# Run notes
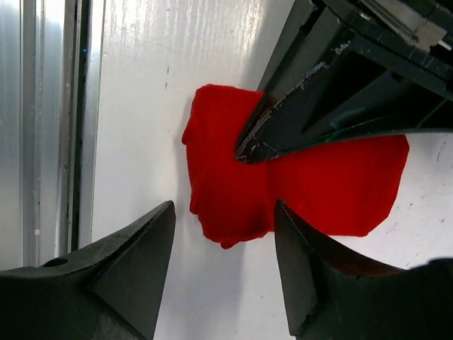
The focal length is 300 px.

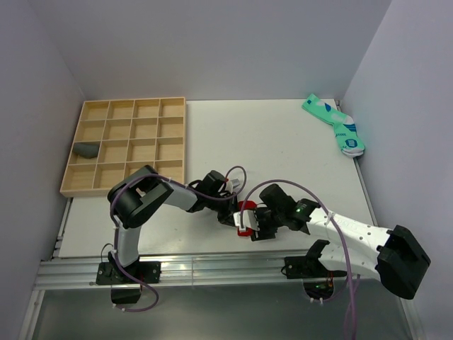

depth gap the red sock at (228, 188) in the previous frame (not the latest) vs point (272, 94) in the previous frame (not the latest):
25 millimetres.
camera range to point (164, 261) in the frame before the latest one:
130 millimetres.
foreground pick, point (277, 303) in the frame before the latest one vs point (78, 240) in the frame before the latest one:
Point (78, 240) in the frame before the latest one.
